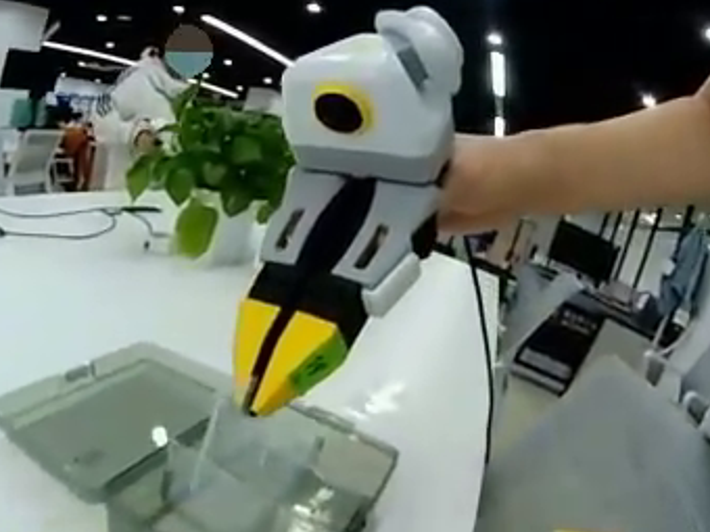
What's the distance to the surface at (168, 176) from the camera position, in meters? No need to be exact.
0.66 meters.
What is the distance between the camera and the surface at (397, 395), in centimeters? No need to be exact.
47 centimeters.
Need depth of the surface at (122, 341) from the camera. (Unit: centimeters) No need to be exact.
39 centimeters.
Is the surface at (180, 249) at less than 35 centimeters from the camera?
No.
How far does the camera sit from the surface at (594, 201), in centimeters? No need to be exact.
28 centimeters.
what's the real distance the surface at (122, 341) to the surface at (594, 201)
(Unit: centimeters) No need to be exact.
44 centimeters.
